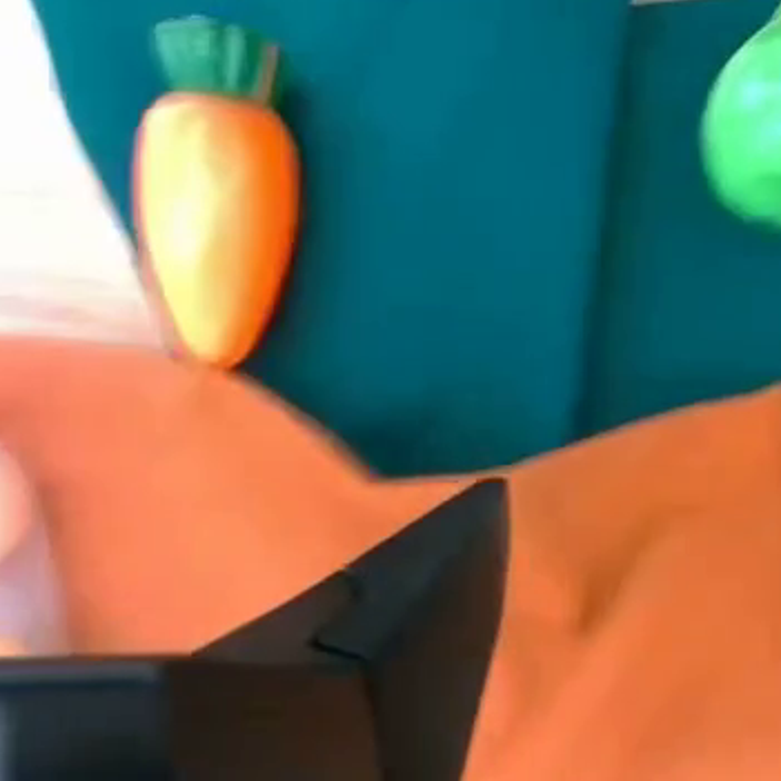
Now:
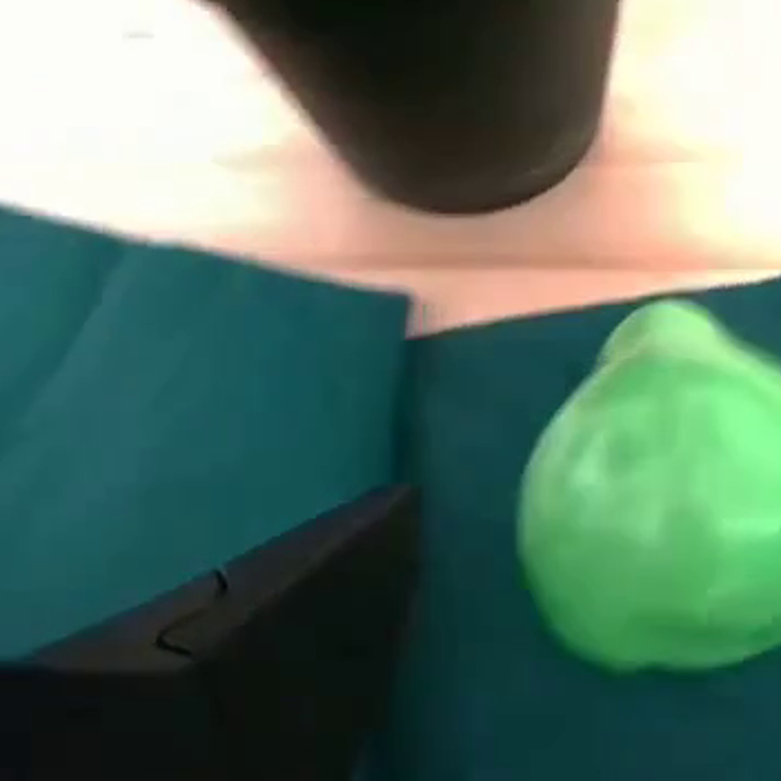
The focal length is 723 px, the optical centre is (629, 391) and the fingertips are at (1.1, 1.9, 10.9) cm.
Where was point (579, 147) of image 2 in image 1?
out of view
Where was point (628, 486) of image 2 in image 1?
[771, 93]
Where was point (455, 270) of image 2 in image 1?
out of view
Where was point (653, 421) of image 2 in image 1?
out of view
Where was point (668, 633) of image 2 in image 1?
out of view
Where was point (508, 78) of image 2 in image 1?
out of view
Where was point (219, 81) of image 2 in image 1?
out of view
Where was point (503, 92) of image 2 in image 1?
out of view
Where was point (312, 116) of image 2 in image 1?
out of view
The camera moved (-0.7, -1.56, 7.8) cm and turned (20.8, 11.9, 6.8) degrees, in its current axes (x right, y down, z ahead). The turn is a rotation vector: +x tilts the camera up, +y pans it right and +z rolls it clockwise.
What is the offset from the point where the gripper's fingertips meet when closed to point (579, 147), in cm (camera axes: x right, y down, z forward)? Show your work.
Match in image 1: out of view, so can't triangulate
Depth ~ 15.7 cm
Right of the camera = (x - centre x) * depth / focal length = (579 - 629) * 15.7 / 723 = -1.1 cm
Down from the camera = (y - centre y) * depth / focal length = (147 - 391) * 15.7 / 723 = -5.3 cm
Offset = (right, down, depth) - fingertips = (-1.1, -5.3, 15.7) - (1.1, 1.9, 10.9) = (-2.2, -7.2, 4.8) cm
Would closing now pinch that exact spot? no
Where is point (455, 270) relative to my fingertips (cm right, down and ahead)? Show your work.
Match in image 1: out of view, so can't triangulate
Depth ~ 15.8 cm
Right of the camera = (x - centre x) * depth / focal length = (455 - 629) * 15.8 / 723 = -3.8 cm
Down from the camera = (y - centre y) * depth / focal length = (270 - 391) * 15.8 / 723 = -2.6 cm
Offset = (right, down, depth) - fingertips = (-3.8, -2.6, 15.8) - (1.1, 1.9, 10.9) = (-4.9, -4.5, 4.9) cm
Would closing now pinch that exact spot? no
